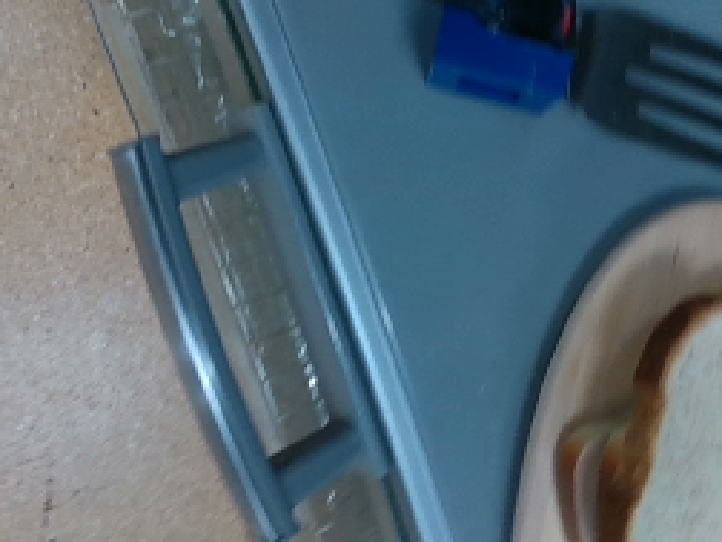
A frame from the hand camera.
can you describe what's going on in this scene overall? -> a grey surface has a pale wooden board with bread on it, and a dark slotted spatula and a blue object near the top. along the left edge of the surface there's a curved metal handle over a clear panel. beyond that is a speckled tan surface that looks like the floor.
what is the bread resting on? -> a round wooden board or plate
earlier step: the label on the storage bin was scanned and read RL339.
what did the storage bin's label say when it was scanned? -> the storage bin's label read RL339.
The plate at x=605, y=342 — depth? Tell me briefly. -> Roughly 11.7 inches.
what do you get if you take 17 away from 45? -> 28
Which of the door handle at x=196, y=336 or point x=35, y=537 is the shorter distance from the camera? Answer in a sentence. -> I'd say the door handle at x=196, y=336.
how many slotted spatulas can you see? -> just one
